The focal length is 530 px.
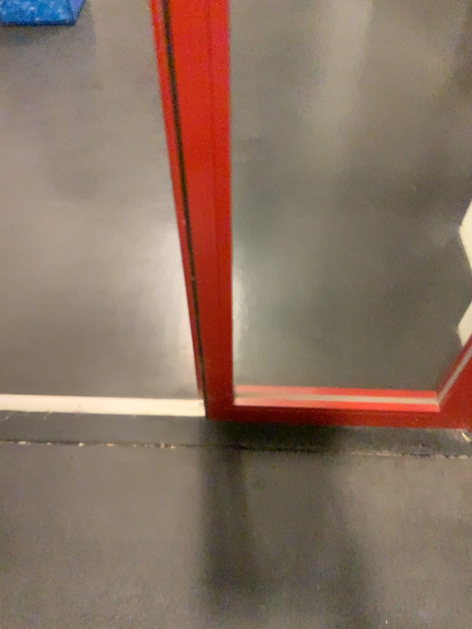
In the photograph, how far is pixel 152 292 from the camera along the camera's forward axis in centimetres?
157

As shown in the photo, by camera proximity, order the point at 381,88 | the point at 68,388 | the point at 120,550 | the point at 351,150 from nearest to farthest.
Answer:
1. the point at 120,550
2. the point at 68,388
3. the point at 351,150
4. the point at 381,88

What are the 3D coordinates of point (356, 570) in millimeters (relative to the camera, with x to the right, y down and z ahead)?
(255, 551, 1112)

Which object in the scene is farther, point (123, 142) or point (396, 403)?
point (123, 142)

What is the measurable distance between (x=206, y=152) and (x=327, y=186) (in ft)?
4.23

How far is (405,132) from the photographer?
2088 millimetres

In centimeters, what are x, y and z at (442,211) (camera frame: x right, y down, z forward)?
(71, -33, 181)

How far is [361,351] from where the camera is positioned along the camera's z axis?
57.0 inches

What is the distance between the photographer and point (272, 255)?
1.67m

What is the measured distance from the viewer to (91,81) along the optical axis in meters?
2.29

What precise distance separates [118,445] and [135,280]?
20.5 inches

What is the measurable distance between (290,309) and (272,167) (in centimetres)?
66

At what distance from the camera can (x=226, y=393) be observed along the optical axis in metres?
1.17

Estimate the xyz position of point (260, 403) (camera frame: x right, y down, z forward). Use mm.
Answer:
(60, 224, 1247)

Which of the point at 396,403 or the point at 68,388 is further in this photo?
the point at 68,388

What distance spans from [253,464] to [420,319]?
0.65m

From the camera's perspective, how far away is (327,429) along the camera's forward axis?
1296mm

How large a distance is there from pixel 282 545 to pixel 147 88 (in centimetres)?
188

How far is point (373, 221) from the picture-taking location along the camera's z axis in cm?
178

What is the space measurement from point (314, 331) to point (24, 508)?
85 cm

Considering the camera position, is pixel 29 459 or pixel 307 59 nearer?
pixel 29 459

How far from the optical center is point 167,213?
178cm

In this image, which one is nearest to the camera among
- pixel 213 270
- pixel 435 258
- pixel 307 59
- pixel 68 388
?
pixel 213 270
